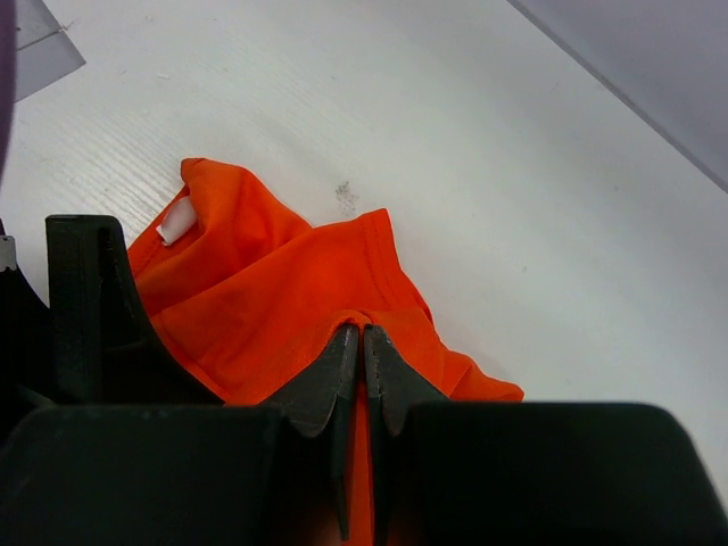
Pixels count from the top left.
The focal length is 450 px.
From the viewpoint of this shot, is the spot at (x=458, y=208) under 700 millimeters away?
Yes
What's the range from the camera to the spot at (x=663, y=109) in mm? Digits only.
433
How far is the spot at (x=656, y=19) located from the spot at (x=663, y=109) in mm? Digits only.
90
